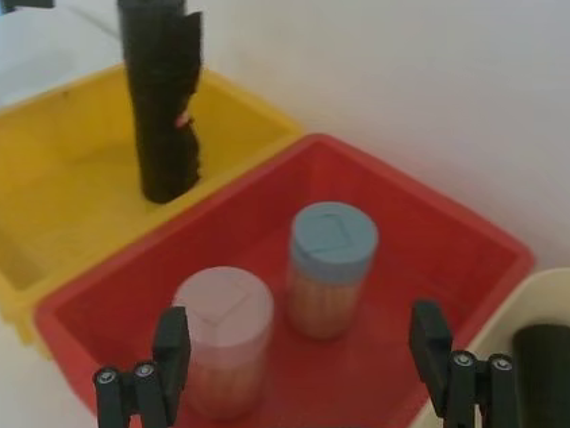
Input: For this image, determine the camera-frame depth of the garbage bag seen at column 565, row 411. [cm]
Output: It's roughly 29.9 cm from the lens.
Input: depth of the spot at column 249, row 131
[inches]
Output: Close to 17.9 in.
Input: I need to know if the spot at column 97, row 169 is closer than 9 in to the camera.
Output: no
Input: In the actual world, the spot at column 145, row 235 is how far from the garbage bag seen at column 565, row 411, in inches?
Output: Roughly 10.3 in.
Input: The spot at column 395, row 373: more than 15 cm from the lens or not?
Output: yes
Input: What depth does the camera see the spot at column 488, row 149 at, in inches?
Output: Maybe 15.0 in.
